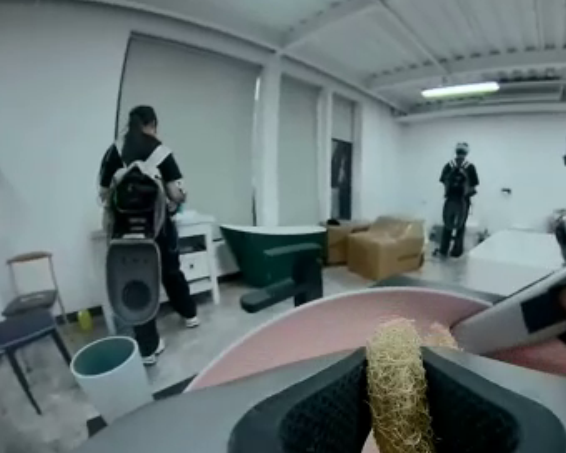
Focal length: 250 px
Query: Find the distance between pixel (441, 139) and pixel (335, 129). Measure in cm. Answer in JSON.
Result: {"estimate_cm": 217}
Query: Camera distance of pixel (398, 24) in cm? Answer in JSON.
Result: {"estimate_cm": 193}
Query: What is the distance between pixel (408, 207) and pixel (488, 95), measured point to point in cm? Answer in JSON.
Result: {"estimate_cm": 272}
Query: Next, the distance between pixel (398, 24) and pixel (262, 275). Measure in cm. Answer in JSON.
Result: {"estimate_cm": 293}
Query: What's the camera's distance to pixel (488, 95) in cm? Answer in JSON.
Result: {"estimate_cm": 294}
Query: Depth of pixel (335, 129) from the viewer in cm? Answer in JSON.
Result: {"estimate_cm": 394}
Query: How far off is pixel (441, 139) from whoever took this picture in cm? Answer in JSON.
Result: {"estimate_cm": 404}
